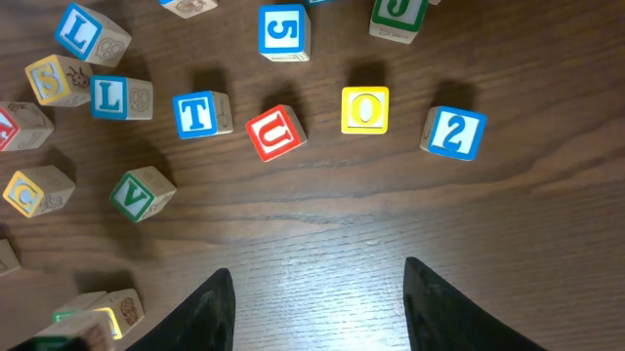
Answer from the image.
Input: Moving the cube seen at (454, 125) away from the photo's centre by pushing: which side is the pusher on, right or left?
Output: left
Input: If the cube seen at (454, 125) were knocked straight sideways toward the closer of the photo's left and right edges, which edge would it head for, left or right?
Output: right
